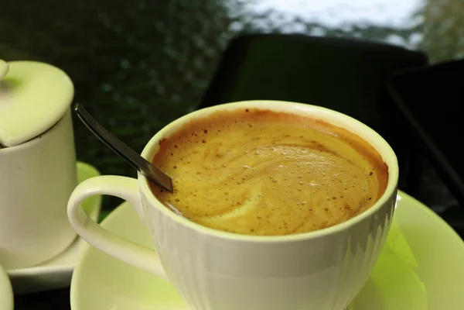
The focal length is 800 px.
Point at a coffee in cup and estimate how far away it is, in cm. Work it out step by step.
Location: (269, 173)
Endpoints: (153, 162), (387, 176)
Size in pixels = sqrt((387 - 153)**2 + (176 - 162)**2) = 234 px
Actual size ~ 8.7 cm
Distance from the camera = focal length * actual size / size in pixels = 800 * 8.7 / 234 = 29.7 cm
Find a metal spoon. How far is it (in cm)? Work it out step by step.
Location: (124, 150)
Endpoints: (74, 109), (172, 189)
Size in pixels = sqrt((172 - 74)**2 + (189 - 109)**2) = 127 px
Actual size ~ 4.4 cm
Distance from the camera = focal length * actual size / size in pixels = 800 * 4.4 / 127 = 27.7 cm
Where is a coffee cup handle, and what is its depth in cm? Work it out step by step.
Location: (104, 234)
Endpoints: (83, 181), (165, 279)
Size in pixels = sqrt((165 - 83)**2 + (279 - 181)**2) = 128 px
Actual size ~ 4.7 cm
Distance from the camera = focal length * actual size / size in pixels = 800 * 4.7 / 128 = 29.4 cm
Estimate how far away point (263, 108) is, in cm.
33.2
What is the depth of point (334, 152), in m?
0.313
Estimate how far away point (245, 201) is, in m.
0.284
